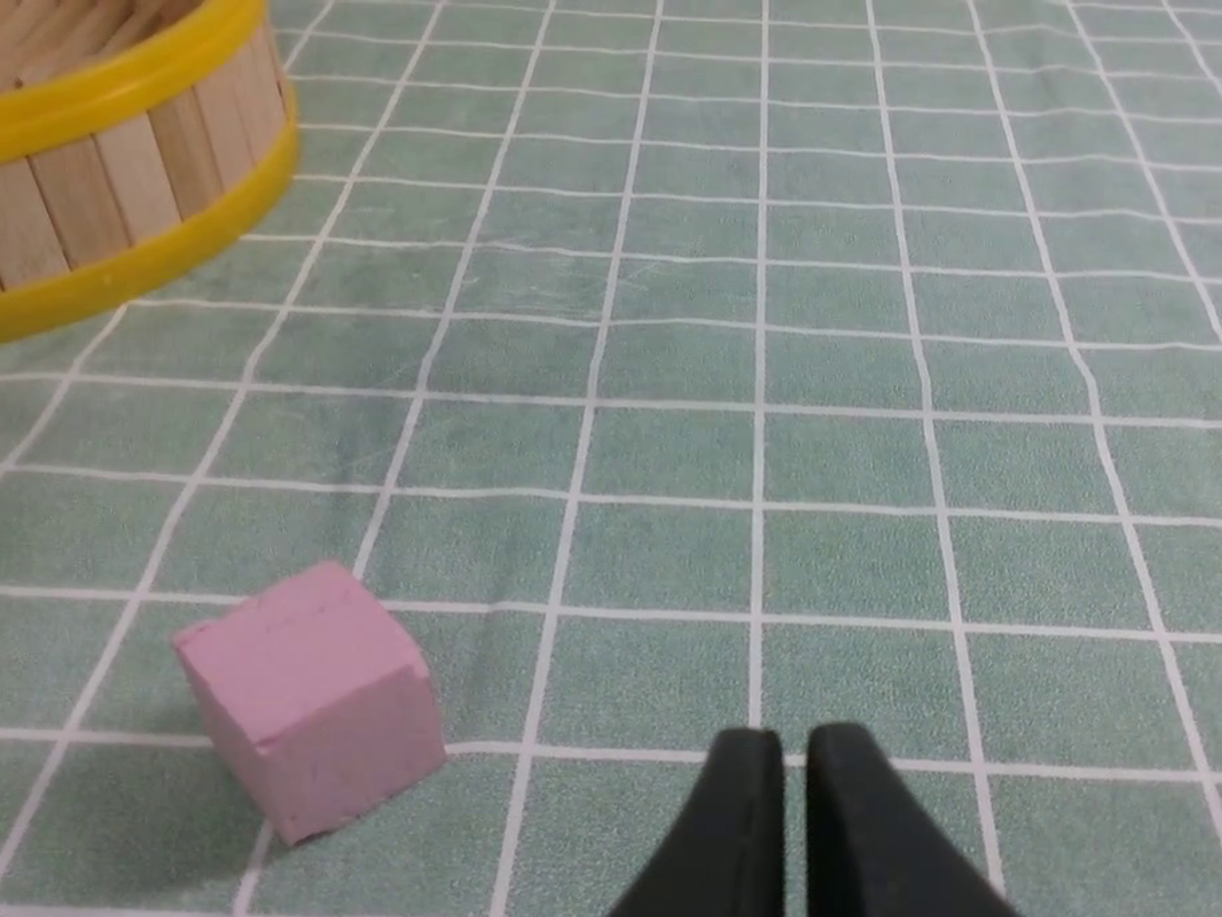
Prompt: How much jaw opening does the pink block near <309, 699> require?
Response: About 4.4cm across.

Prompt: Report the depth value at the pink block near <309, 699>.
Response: Around 22.2cm.

